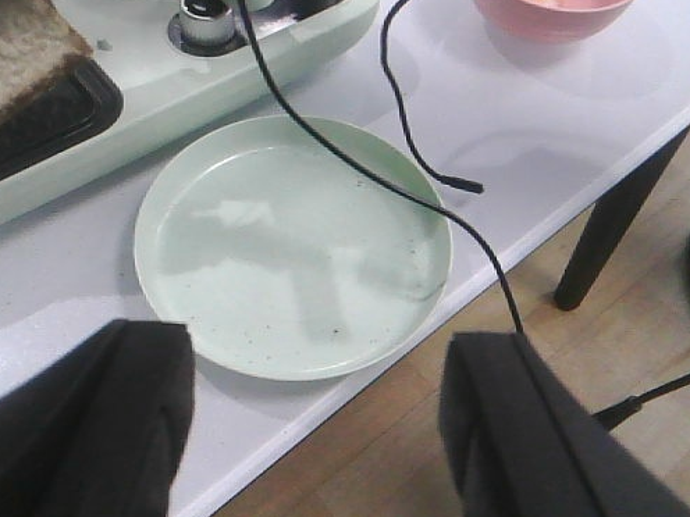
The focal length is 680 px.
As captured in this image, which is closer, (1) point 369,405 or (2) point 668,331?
(1) point 369,405

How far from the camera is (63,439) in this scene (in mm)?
83

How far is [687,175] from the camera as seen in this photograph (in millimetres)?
1551

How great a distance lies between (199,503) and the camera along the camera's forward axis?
1.112ft

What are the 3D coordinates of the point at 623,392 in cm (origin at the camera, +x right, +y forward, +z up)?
(49.6, 125.7, -23.7)

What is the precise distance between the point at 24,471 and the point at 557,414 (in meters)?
0.07

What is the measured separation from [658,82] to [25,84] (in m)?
0.45

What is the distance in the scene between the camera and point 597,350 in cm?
129.5

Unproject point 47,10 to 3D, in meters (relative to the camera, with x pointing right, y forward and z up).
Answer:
(-0.135, 0.303, 0.113)

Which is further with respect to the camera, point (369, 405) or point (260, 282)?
point (369, 405)

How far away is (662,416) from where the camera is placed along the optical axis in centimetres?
124.2

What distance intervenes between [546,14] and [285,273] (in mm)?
263

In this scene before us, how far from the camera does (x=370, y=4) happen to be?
1.509 ft

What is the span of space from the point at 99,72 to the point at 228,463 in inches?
9.33

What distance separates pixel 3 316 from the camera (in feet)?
1.24

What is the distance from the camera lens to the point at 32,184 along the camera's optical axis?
0.37 m

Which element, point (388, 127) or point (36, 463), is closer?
point (36, 463)

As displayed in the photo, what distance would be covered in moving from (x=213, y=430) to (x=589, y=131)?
334mm

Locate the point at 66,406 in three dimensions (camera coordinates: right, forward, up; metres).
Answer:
(-0.035, 0.085, -0.018)

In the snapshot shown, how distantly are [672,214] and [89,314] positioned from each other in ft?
4.58

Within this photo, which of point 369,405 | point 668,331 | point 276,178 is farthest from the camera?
point 668,331

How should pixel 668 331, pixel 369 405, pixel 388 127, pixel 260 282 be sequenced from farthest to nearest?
1. pixel 668 331
2. pixel 369 405
3. pixel 388 127
4. pixel 260 282

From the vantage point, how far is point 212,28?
0.41 m
